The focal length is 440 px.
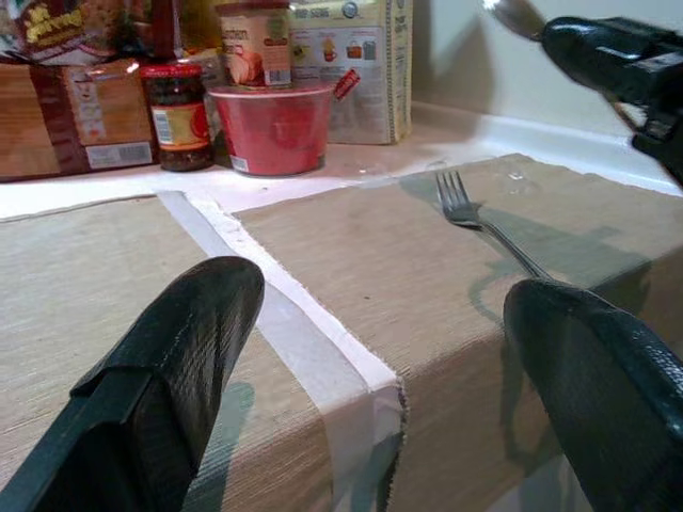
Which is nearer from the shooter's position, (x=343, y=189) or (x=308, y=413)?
(x=308, y=413)

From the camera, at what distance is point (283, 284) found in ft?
0.850

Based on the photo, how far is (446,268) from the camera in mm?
268

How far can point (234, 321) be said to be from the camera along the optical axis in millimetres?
90

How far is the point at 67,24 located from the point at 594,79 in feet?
1.592

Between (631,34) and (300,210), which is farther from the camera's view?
(300,210)

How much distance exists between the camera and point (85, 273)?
0.276 metres

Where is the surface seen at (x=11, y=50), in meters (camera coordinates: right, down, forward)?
(-0.337, -0.202, 0.430)

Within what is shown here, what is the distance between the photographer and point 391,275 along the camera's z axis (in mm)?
263

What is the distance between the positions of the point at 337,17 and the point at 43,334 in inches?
17.43

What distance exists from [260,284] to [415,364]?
11.2 cm

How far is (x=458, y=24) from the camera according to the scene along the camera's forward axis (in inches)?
22.34

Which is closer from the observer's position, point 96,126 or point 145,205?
point 145,205

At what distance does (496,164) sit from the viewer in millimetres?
467

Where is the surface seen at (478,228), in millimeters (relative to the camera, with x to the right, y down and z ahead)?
(96, -18, 317)

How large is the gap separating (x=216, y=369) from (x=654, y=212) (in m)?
0.376

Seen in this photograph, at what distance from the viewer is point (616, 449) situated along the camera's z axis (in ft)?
0.222
